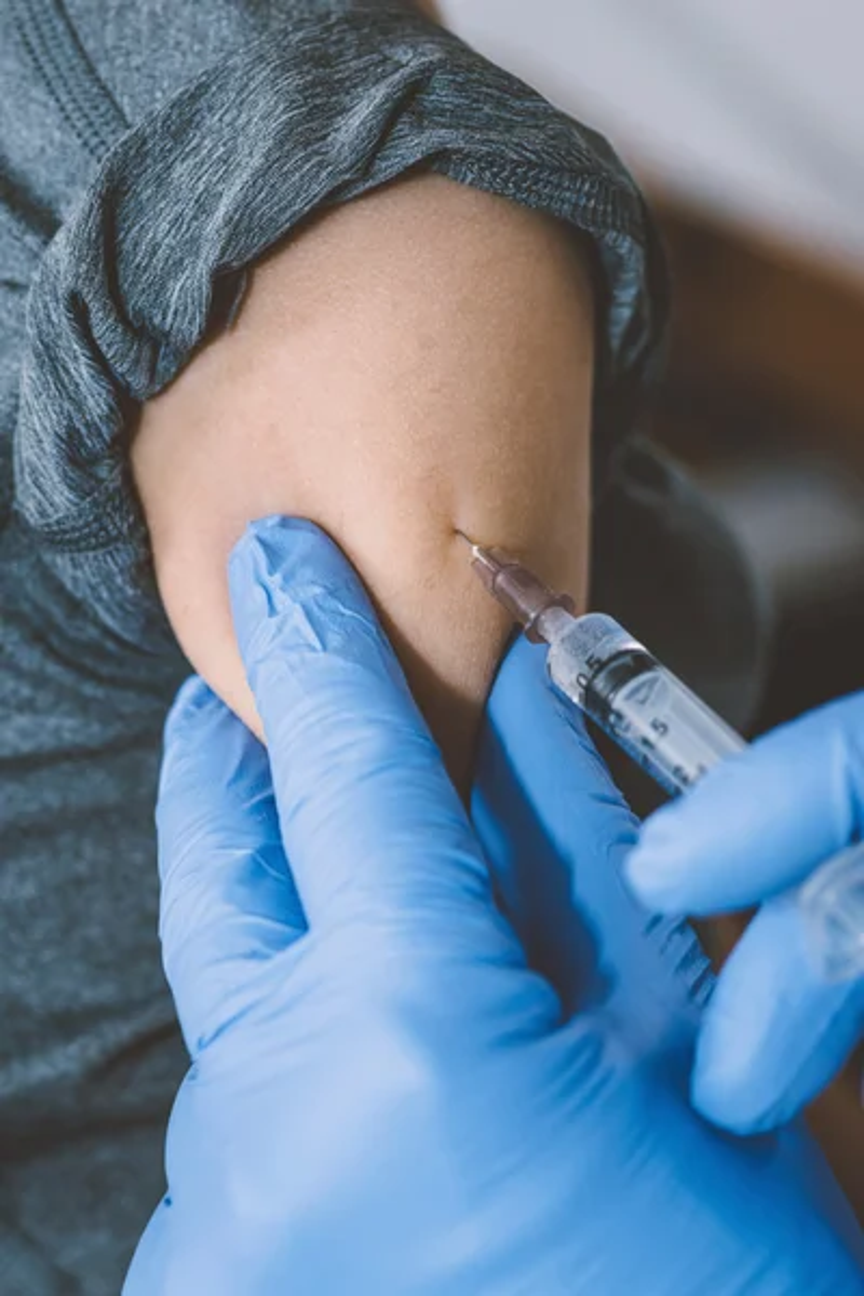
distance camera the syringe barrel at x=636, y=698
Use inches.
Close to 9.7 in.
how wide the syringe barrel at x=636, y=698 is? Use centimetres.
Looks like 1.2 cm.
